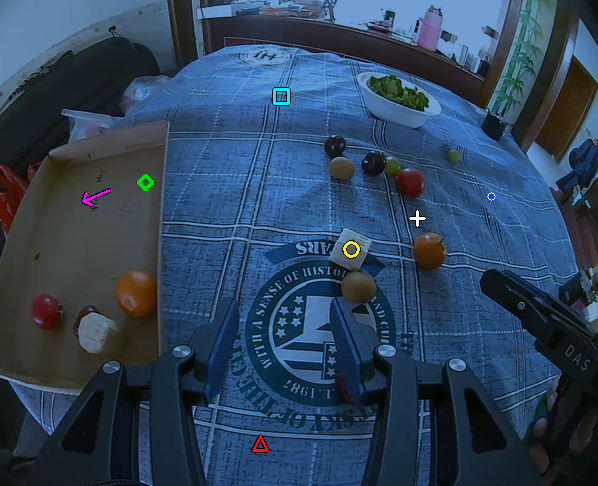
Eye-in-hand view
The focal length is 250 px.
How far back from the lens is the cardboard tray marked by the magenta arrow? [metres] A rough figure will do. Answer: That's 0.21m.
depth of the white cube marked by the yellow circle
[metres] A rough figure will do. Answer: The camera is 0.19m from the white cube marked by the yellow circle.
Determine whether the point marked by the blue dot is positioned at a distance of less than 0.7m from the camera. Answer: yes
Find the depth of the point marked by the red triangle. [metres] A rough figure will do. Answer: Close to 0.13m.
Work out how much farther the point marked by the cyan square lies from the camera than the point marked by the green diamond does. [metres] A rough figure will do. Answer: Close to 0.13m.
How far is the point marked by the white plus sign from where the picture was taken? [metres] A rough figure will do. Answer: Roughly 0.25m from the viewpoint.
